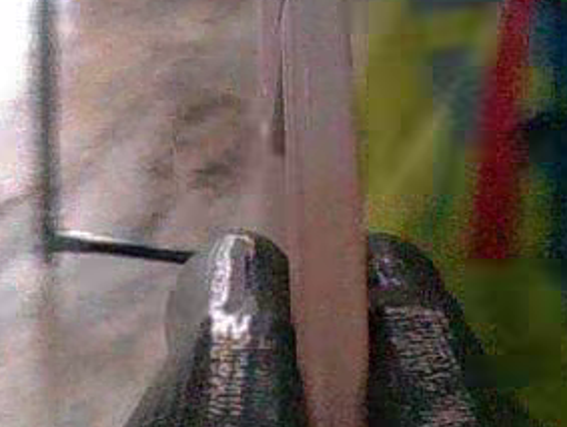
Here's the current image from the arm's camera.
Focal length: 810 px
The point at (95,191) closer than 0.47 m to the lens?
No
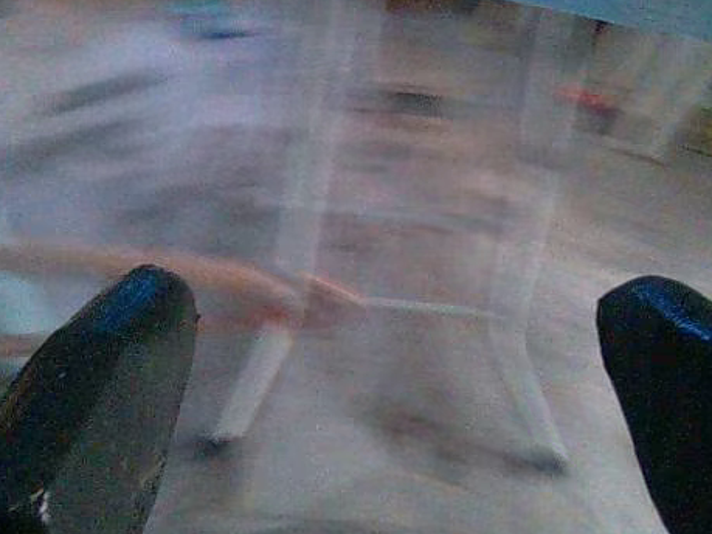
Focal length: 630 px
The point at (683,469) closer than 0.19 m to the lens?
Yes
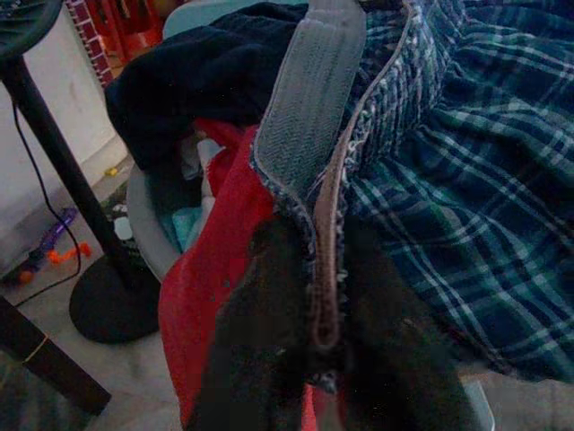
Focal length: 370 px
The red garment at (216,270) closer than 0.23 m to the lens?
Yes
